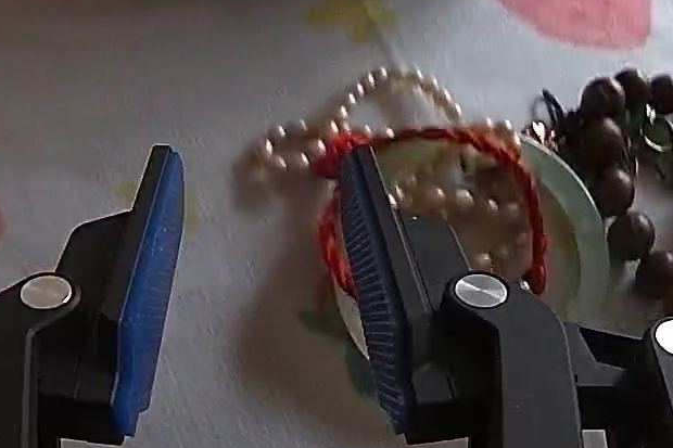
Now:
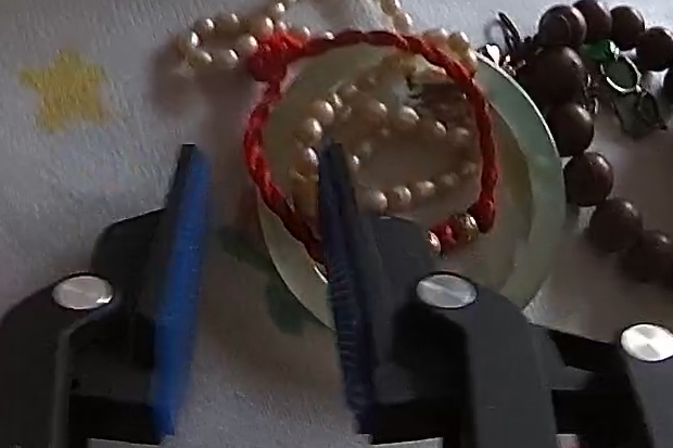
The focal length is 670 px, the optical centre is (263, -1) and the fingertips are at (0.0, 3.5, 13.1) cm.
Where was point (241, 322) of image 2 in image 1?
[321, 387]
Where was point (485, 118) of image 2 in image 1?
[532, 193]
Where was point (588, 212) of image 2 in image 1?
[633, 265]
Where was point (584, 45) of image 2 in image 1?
[624, 112]
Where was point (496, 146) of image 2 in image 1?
[544, 217]
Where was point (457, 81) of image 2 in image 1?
[504, 165]
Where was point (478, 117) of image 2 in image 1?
[525, 193]
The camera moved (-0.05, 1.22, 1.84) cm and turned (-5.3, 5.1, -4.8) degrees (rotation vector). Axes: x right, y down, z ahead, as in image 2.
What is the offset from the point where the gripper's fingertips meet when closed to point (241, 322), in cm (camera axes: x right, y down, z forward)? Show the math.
Same point in image 1: (321, 387)
Lens distortion: too large to triangulate
Depth by eye ≈ 11.8 cm
Right of the camera ≈ -0.4 cm
Down from the camera ≈ 6.2 cm
From the fingertips = (right, down, depth) − fingertips = (-0.4, 6.2, 11.8) − (0.0, 3.5, 13.1) = (-0.4, 2.7, -1.3) cm
Would closing now pinch that exact spot? no
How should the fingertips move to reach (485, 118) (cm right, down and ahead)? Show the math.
Same point in image 1: (532, 193)
Lens distortion: too large to triangulate
Depth by eye ≈ 14.2 cm
Right of the camera ≈ 5.0 cm
Down from the camera ≈ 2.7 cm
From the fingertips = (right, down, depth) − fingertips = (5.0, 2.7, 14.2) − (0.0, 3.5, 13.1) = (5.0, -0.8, 1.1) cm
Would closing now pinch that exact spot? maybe
